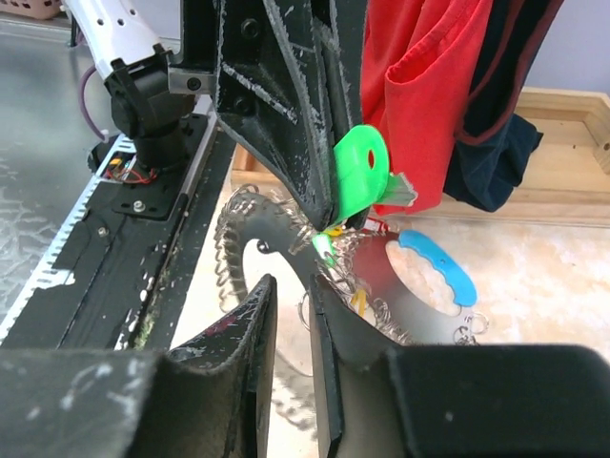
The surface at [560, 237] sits 48.3 centimetres from the camera.
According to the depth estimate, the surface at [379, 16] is 37.1 centimetres from the camera.
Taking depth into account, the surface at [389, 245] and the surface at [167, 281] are 26.5 centimetres apart.
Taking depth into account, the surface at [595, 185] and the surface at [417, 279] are 33.0 centimetres apart.
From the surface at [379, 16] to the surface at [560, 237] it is 36.0 centimetres.
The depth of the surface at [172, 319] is 39.6 centimetres.
